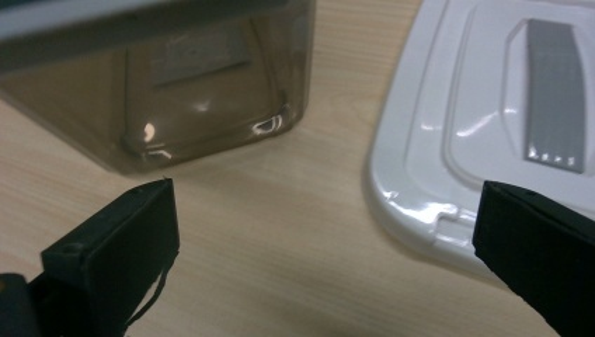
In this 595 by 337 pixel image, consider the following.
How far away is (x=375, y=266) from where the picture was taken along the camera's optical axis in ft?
0.456

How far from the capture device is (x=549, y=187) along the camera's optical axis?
6.01 inches

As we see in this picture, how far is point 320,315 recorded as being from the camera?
0.130 meters

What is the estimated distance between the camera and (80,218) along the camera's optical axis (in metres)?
0.162

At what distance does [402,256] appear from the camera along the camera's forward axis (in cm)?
14.0

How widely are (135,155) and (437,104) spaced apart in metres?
0.169

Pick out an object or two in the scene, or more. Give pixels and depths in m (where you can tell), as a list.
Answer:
- bin (174,90)
- white lid (476,127): 0.171 m

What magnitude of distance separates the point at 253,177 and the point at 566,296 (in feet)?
0.441

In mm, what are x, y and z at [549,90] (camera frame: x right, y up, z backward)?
(147, 45, -176)

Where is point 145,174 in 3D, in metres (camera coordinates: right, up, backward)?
(-0.087, -0.004, -0.174)

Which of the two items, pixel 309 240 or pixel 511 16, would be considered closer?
pixel 309 240

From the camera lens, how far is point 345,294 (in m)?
0.133

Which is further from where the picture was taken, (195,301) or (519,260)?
(195,301)

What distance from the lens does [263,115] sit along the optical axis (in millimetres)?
167

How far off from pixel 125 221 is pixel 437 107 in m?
0.169

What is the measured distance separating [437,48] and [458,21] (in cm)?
4.0

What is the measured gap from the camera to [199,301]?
0.136m
